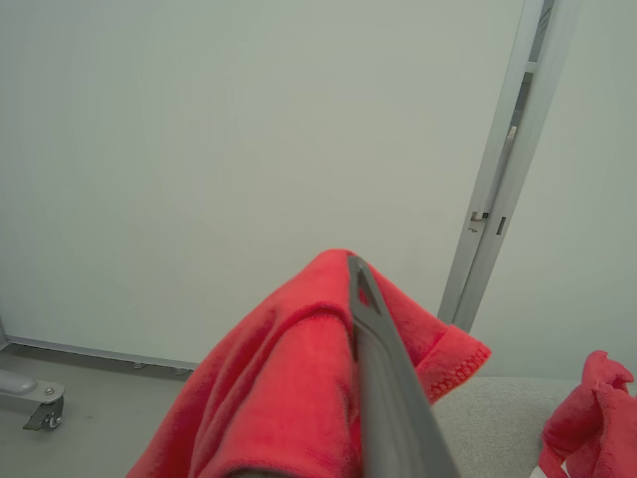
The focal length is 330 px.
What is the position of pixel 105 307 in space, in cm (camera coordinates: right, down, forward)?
(-41.6, 13.4, 64.5)

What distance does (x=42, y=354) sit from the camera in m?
0.744

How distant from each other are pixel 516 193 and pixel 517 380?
0.295 m

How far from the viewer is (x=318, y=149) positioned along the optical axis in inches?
20.30

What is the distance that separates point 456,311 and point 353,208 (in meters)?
0.289

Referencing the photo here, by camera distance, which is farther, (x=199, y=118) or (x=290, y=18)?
(x=199, y=118)

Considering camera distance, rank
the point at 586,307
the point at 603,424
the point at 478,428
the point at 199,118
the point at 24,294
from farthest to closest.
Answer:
the point at 24,294
the point at 586,307
the point at 199,118
the point at 478,428
the point at 603,424

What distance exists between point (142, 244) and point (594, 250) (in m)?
0.802

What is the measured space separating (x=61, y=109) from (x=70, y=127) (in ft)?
0.094

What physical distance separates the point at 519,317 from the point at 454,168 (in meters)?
0.320

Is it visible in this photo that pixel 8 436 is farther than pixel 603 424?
Yes

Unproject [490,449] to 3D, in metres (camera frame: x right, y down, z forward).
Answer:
(0.161, 0.198, 0.292)

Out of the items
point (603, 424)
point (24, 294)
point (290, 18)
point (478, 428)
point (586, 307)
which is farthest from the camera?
point (24, 294)

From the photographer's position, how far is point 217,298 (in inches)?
24.56

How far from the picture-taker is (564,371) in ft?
2.059

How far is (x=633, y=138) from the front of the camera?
46.3 centimetres

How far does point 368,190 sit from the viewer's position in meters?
0.536

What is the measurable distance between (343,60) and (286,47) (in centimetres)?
8.4

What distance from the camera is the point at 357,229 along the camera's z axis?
560 millimetres

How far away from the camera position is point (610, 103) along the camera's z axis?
44.9 centimetres

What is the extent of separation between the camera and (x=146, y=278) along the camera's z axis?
0.617 m

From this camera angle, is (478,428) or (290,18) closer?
(478,428)

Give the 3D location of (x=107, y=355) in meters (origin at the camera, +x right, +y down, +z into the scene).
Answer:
(-0.442, 0.245, 0.688)
